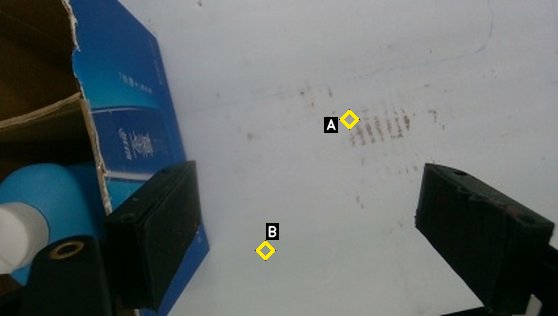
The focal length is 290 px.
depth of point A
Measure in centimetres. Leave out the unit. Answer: 32.6
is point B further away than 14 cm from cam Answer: yes
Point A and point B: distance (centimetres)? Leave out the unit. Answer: 18.0
